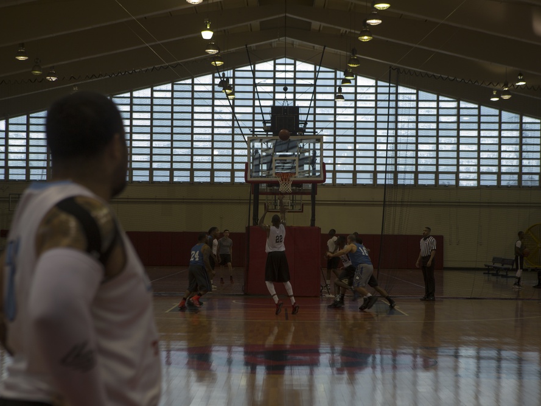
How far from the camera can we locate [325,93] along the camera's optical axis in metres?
28.2

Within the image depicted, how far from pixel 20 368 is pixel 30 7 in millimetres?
18737

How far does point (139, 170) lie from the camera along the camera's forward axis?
1079 inches

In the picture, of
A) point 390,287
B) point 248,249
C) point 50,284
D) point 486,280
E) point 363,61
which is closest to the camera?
point 50,284

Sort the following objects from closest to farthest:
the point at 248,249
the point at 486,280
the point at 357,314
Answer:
the point at 357,314, the point at 248,249, the point at 486,280

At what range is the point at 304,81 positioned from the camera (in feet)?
91.4

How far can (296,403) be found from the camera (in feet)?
17.5

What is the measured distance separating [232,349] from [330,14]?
16539 millimetres

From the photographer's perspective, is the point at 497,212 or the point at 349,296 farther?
the point at 497,212

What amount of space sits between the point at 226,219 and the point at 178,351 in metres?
20.0

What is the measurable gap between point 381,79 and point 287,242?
14883mm

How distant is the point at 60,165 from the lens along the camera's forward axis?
1460mm

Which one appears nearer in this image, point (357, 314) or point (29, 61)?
point (357, 314)

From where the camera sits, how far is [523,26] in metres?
17.0

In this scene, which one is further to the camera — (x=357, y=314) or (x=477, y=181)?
(x=477, y=181)

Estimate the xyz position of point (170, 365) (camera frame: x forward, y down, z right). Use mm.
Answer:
(6823, 1885, -1165)

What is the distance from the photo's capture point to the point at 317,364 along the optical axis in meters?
7.00

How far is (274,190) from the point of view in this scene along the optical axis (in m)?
17.6

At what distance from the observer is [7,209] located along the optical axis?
26.2m

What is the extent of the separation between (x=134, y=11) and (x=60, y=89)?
651 centimetres

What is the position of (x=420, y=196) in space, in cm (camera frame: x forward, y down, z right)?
(2748, -31, 697)

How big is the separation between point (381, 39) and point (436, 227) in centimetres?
965

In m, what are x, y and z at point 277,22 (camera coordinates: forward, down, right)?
(25.10, -7.67, 0.31)
